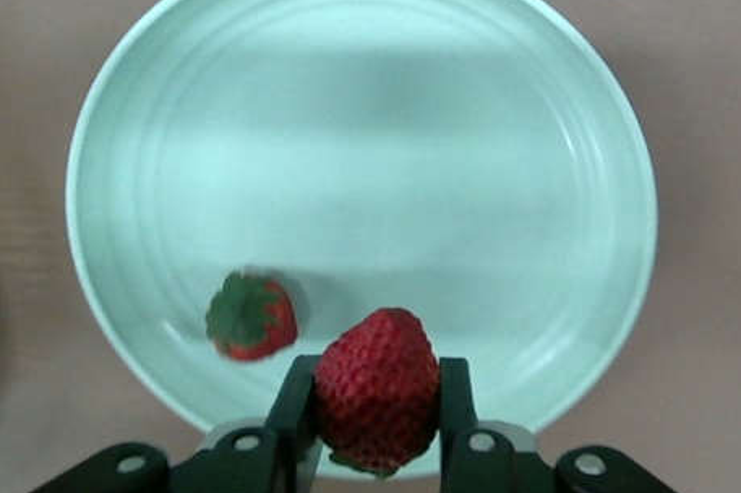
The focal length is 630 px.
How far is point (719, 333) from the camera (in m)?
0.248
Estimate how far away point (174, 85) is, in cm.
21.1
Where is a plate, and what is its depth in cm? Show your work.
Position in the image: (365, 51)
Endpoints: (67, 182), (654, 185)
Size in the image = √((654 − 67)² + (185 − 182)²) = 587 px
True size ≈ 19.1 cm
Depth = focal length × true size / size in the image = 630 × 19.1 / 587 = 20.5 cm
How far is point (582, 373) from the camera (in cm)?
22.8
